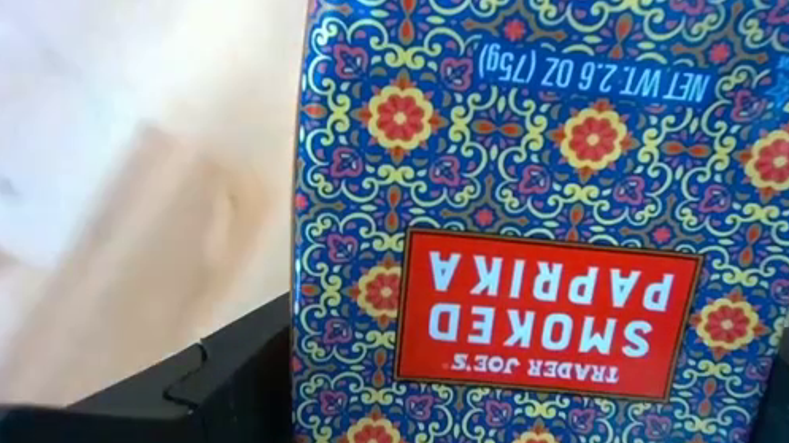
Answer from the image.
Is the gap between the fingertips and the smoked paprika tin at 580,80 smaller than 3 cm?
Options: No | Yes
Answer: No
